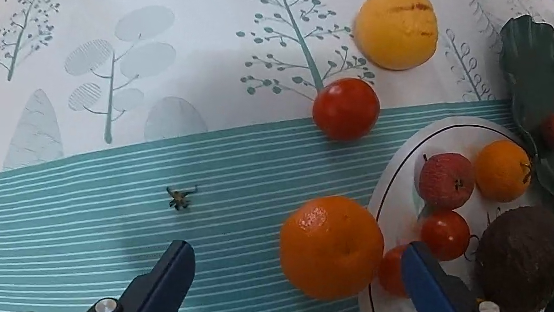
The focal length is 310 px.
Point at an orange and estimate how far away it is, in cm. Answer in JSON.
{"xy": [331, 248], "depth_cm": 11.5}
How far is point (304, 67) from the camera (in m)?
0.182
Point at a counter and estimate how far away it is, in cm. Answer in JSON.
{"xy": [98, 27], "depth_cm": 17.1}
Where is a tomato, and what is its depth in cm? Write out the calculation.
Location: (346, 109)
Opposite edges: (329, 84), (363, 135)
Size in pixels = sqrt((363 - 329)^2 + (135 - 84)^2) = 61 px
True size ≈ 3.1 cm
Depth = focal length * true size / size in pixels = 310 * 3.1 / 61 = 15.8 cm
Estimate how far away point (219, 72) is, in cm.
17.2
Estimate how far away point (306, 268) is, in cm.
11.5
